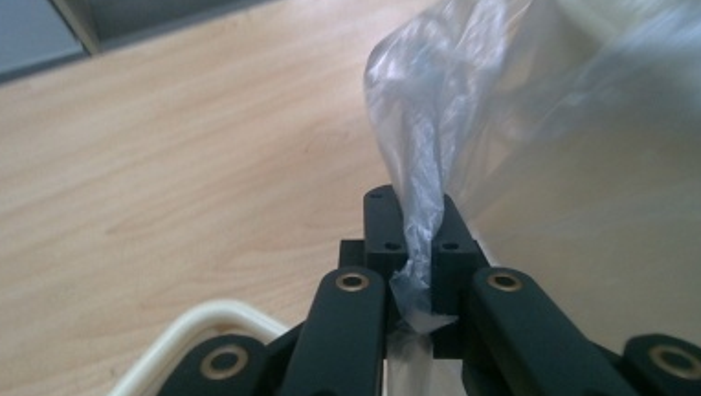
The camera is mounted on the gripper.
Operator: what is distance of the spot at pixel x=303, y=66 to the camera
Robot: approximately 31.2 centimetres
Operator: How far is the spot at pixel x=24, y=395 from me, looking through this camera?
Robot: approximately 18.5 centimetres
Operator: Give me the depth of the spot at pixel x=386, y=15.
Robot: approximately 34.8 centimetres
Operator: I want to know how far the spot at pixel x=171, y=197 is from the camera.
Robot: approximately 24.5 centimetres
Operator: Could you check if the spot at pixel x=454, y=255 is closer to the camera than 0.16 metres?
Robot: yes
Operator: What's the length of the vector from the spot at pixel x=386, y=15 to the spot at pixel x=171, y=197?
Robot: approximately 23.6 centimetres
